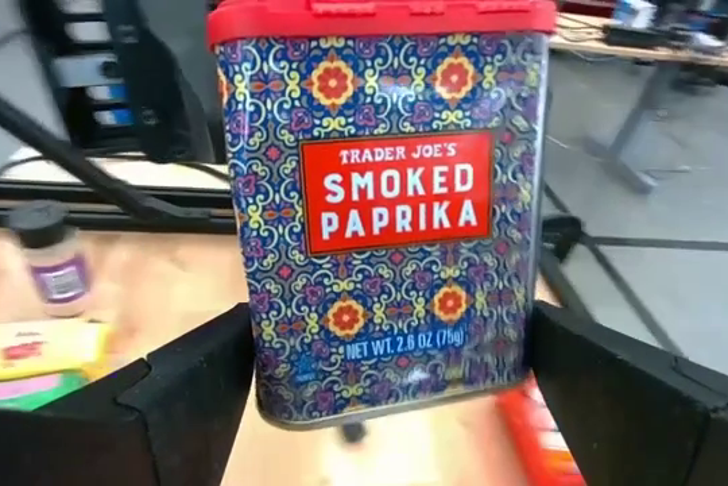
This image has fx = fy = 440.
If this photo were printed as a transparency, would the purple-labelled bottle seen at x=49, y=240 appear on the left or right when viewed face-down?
right
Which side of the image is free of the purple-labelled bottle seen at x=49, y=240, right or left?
right
